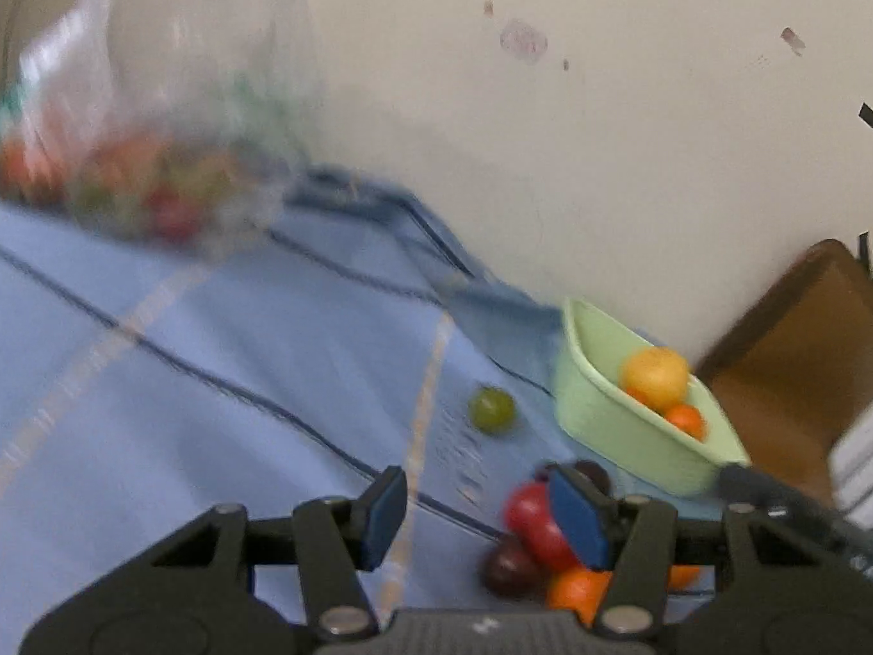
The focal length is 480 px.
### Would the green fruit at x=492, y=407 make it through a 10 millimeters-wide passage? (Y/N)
N

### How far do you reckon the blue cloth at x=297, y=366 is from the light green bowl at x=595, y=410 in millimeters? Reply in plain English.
Straight-line distance, the blue cloth at x=297, y=366 to the light green bowl at x=595, y=410: 188 millimeters.

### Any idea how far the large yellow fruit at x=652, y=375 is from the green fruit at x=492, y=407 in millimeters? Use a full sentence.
The actual distance between the large yellow fruit at x=652, y=375 and the green fruit at x=492, y=407 is close to 189 millimeters.

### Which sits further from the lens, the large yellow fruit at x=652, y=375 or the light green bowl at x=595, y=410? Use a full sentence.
From the camera's viewpoint, the farther of the light green bowl at x=595, y=410 and the large yellow fruit at x=652, y=375 is the large yellow fruit.

